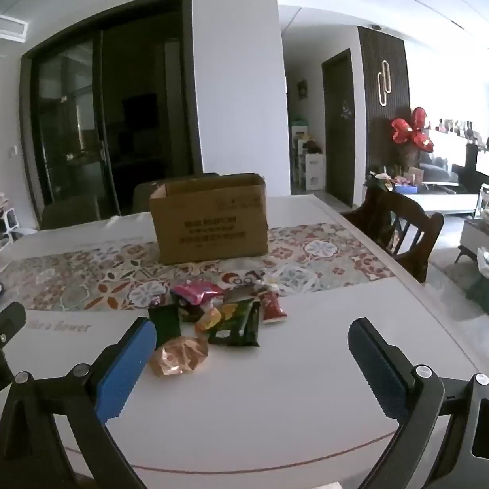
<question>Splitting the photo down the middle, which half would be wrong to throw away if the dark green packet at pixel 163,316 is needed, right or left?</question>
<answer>left</answer>
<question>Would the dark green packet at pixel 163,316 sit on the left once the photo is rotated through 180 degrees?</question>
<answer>no</answer>
